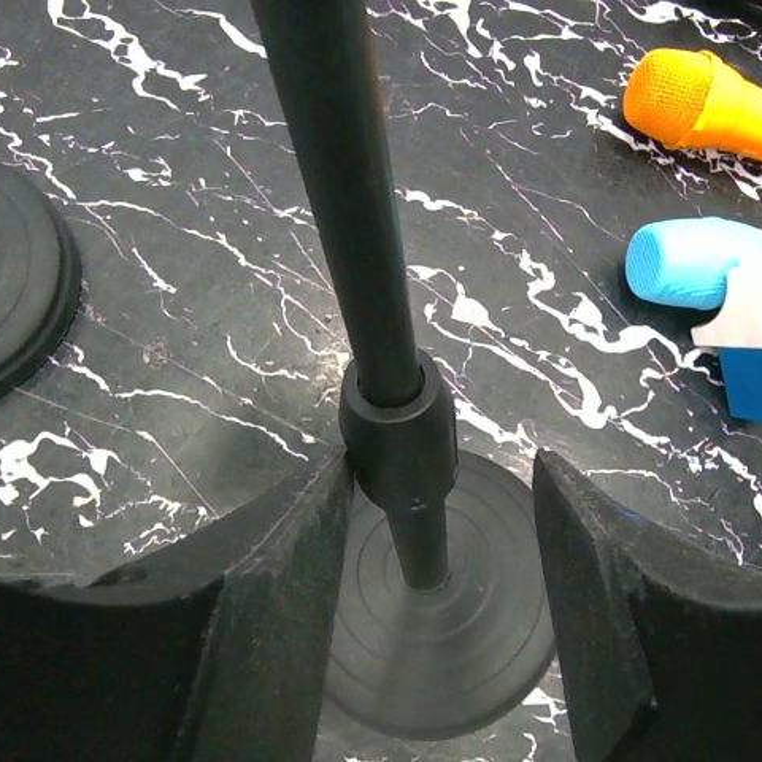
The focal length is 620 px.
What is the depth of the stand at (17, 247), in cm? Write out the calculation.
Real size ≈ 8.9 cm
Endpoints: (17, 173), (17, 384)
Size in pixels = 384 - 173 = 211 px
Distance = focal length × real size / size in pixels = 620 × 8.9 / 211 = 26.2 cm
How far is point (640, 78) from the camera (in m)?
0.328
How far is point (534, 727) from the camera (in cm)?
26.0
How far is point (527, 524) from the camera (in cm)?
24.8
